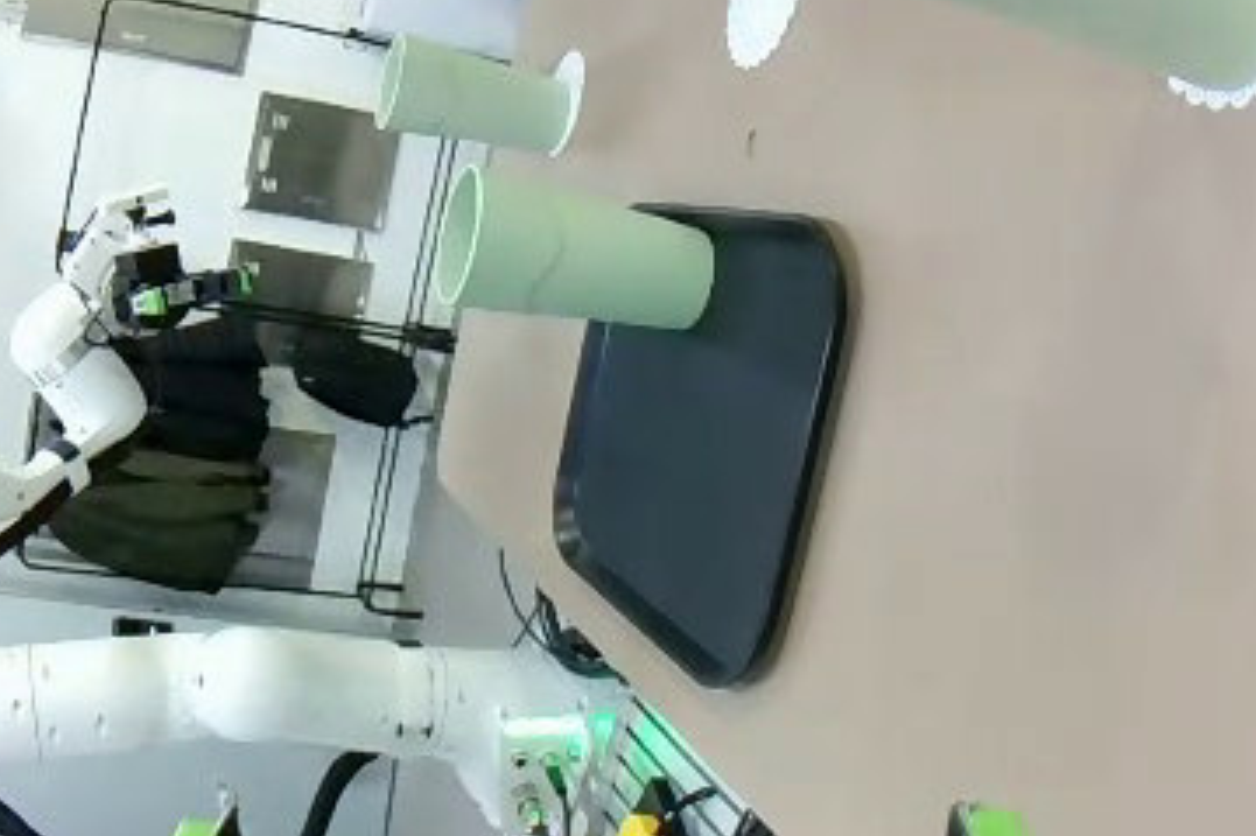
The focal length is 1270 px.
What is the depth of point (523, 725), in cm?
118.1
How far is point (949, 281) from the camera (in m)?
0.556
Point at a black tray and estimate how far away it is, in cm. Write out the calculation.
Location: (694, 428)
Endpoints: (652, 637), (742, 213)
Apparent size = sqrt((742 - 652)**2 + (637 - 213)**2) = 433 px
Actual size ~ 26.5 cm
Distance = focal length * actual size / apparent size = 1270 * 26.5 / 433 = 77.7 cm
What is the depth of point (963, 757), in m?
0.505
